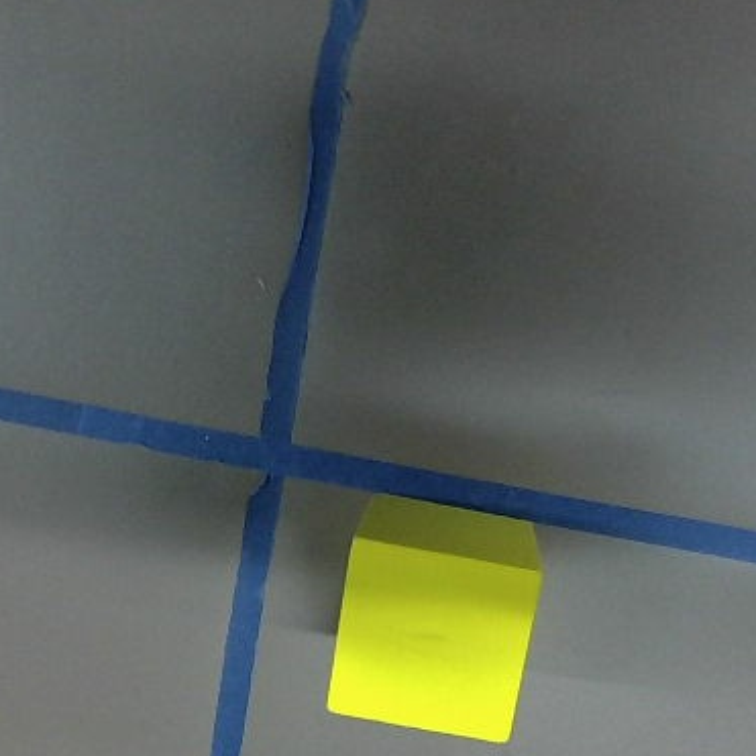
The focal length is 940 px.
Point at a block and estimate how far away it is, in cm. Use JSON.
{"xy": [435, 628], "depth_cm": 23.8}
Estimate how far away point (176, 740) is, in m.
0.304
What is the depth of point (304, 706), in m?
0.299
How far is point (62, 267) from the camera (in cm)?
27.6
